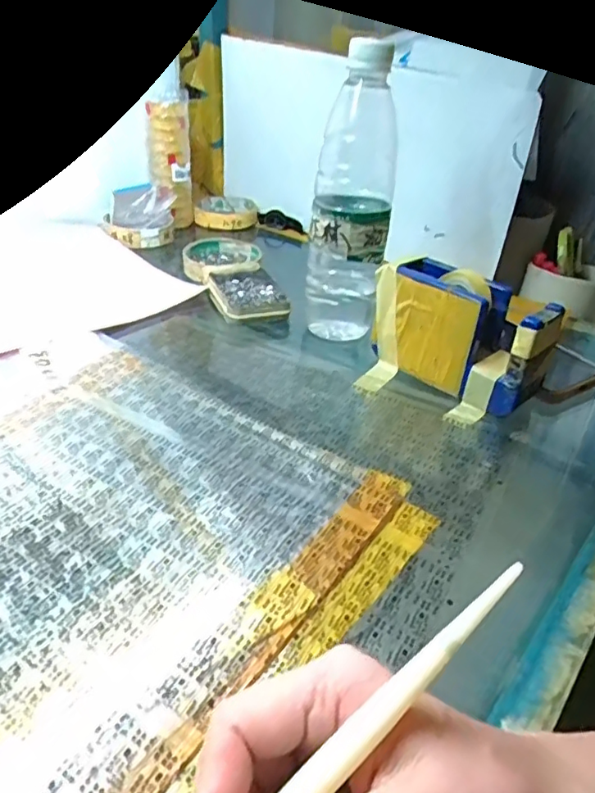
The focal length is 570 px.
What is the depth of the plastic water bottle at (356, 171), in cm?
47.0
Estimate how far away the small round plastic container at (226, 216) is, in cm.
79.0
